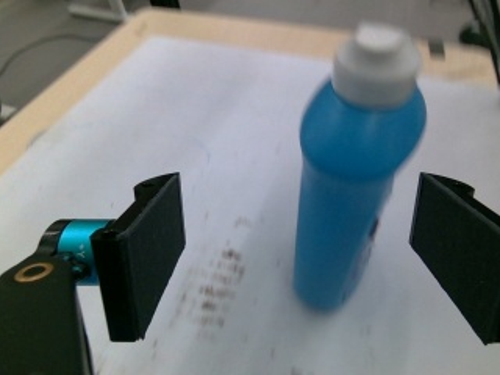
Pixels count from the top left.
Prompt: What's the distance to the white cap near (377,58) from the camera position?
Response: 12.6 centimetres

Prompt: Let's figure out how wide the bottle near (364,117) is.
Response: 4.3 centimetres

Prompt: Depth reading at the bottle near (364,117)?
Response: 13.4 centimetres

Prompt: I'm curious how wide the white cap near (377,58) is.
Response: 3.0 centimetres

